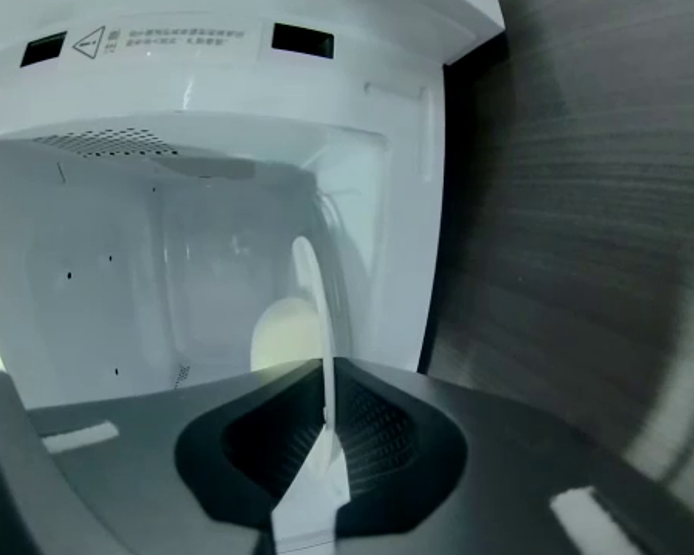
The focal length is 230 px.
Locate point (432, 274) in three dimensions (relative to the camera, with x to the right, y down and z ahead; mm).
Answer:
(39, -1, 106)

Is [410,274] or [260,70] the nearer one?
[260,70]

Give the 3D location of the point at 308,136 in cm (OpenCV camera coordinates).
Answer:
(-1.6, -5.9, 8.6)

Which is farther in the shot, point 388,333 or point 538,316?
point 388,333

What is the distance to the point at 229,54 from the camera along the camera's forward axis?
0.164 ft

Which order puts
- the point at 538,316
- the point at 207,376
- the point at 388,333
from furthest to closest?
the point at 207,376 → the point at 388,333 → the point at 538,316

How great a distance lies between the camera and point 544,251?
0.242ft

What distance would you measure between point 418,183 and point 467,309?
0.214 feet

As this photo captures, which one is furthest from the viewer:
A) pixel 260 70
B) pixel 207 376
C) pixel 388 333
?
pixel 207 376

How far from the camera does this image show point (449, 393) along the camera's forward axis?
73 millimetres

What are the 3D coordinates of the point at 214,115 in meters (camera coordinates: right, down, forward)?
(-0.043, -0.052, 0.058)

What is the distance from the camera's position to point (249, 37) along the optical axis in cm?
5.0

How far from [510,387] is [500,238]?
0.064 m

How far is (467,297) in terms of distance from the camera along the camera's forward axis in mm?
109

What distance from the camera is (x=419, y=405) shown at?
2.68 inches

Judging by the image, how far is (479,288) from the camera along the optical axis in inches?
4.02

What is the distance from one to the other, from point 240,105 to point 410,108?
0.065m

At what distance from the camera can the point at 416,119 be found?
81 mm

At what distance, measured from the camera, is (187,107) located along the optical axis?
53mm

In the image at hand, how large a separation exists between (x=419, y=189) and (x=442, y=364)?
0.094 meters

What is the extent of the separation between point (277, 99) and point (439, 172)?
71mm

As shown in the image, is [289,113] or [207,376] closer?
[289,113]

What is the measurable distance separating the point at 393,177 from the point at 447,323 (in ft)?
0.267
